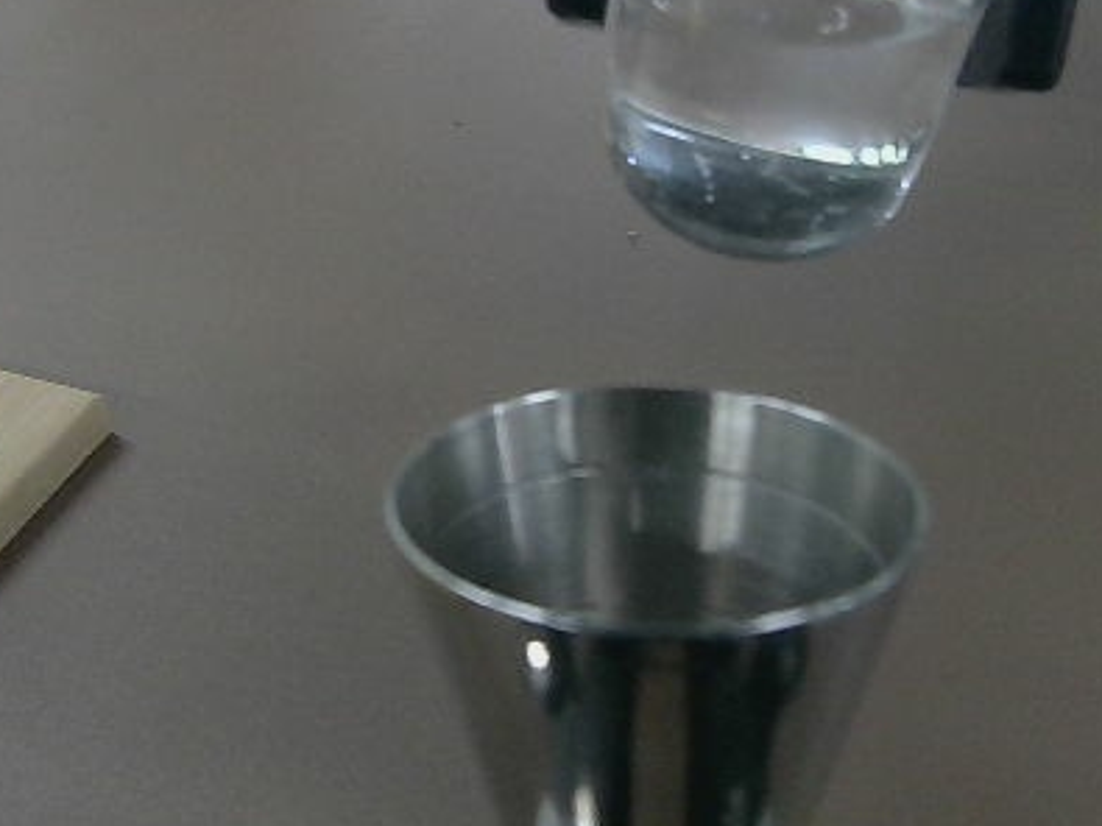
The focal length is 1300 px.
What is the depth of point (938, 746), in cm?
32.7
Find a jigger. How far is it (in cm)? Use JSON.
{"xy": [659, 573], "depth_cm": 15.1}
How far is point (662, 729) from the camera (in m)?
0.11
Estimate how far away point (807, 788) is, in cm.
12.6
